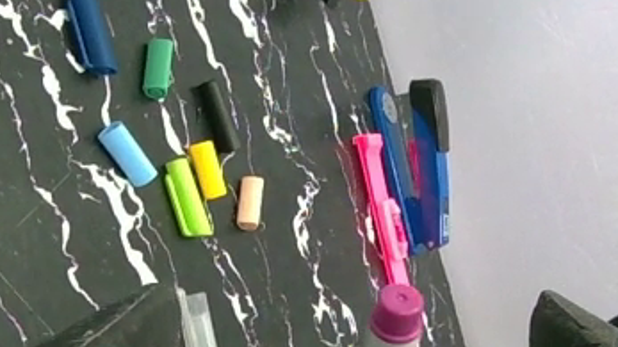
1. Does the dark blue cap at pixel [88, 20] sit on the left-hand side of the gripper in this picture? Answer yes or no.
yes
2. Figure out the distance from the fingertips to the longer magenta cap at pixel [396, 321]. (in metres)
0.019
3. With 0.5 meters more along my pointing direction, would I still be short of the dark blue cap at pixel [88, 20]? Answer yes or no.
no
